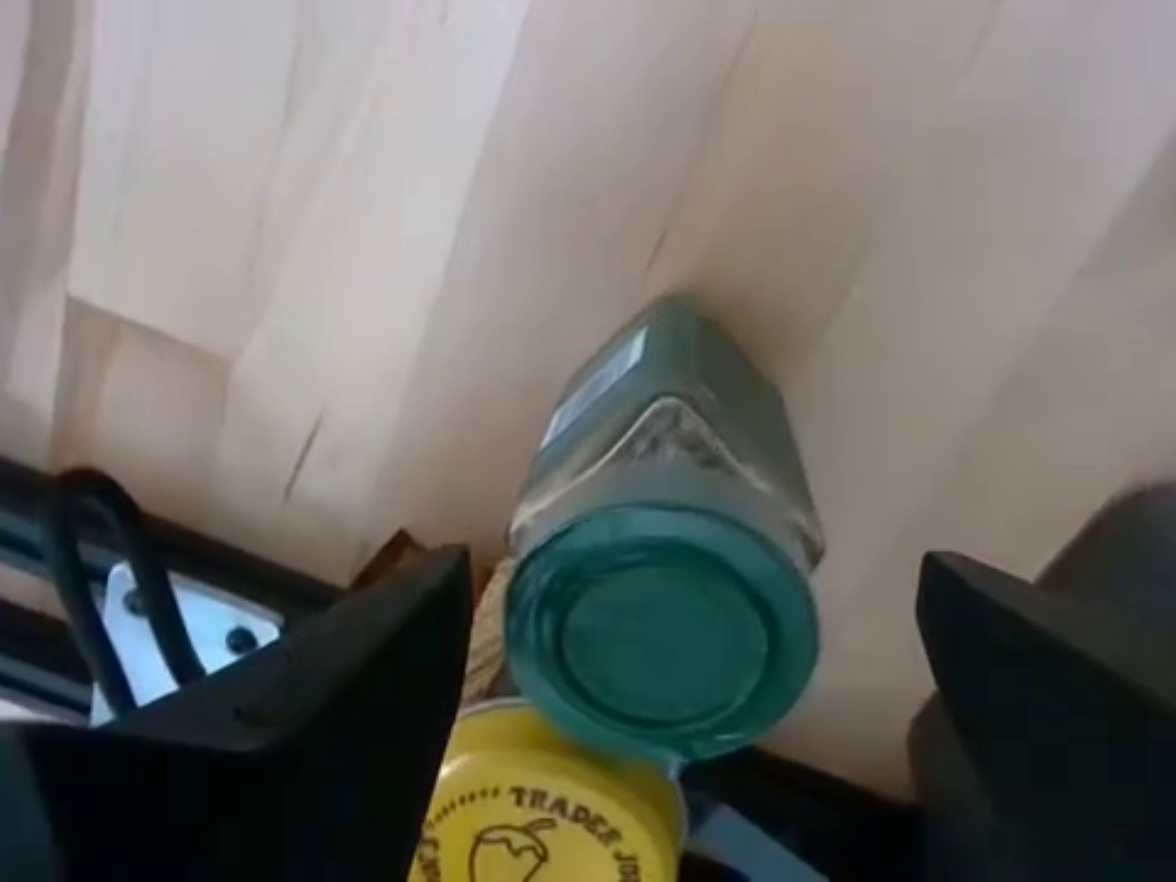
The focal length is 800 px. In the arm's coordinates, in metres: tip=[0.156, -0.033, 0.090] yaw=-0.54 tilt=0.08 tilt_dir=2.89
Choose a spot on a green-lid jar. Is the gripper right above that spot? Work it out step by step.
Green-lid jar: at (662, 618)
Going straight down, the gripper lands at: (678, 587)
Offset right in the picture ≈ -0.002 m
Offset up in the picture ≈ -0.003 m
Picture right, in the arm's axes = (cos(yaw), sin(yaw)) = (cos(-0.54), sin(-0.54)) = (0.858, -0.514)
Picture up, in the arm's axes = (-sin(yaw), cos(yaw)) = (0.514, 0.858)
Move = offset right · picture right + offset up · picture up = -0.002 · (0.858, -0.514) + (-0.003) · (0.514, 0.858) = (-0.003, -0.002) m
Target = tip + move = (0.156, -0.033) + (-0.003, -0.002) = (0.153, -0.035) m
Distance to move = √((-0.003)² + (-0.002)²) = 0.004 m
Lined up (within 0.02 m)? 0.004 < 0.02, so yes
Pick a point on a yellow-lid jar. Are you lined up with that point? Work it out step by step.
Yellow-lid jar: at (550, 821)
Going straight down, the gripper lands at: (678, 587)
Offset right in the picture ≈ -0.019 m
Offset up in the picture ≈ -0.044 m
Picture right, in the arm's axes = (cos(yaw), sin(yaw)) = (cos(-0.54), sin(-0.54)) = (0.858, -0.514)
Picture up, in the arm's axes = (-sin(yaw), cos(yaw)) = (0.514, 0.858)
Move = offset right · picture right + offset up · picture up = -0.019 · (0.858, -0.514) + (-0.044) · (0.514, 0.858) = (-0.039, -0.028) m
Target = tip + move = (0.156, -0.033) + (-0.039, -0.028) = (0.117, -0.061) m
Distance to move = √((-0.039)² + (-0.028)²) = 0.048 m
Lined up (within 0.02 m)? 0.048 ≥ 0.02, so no
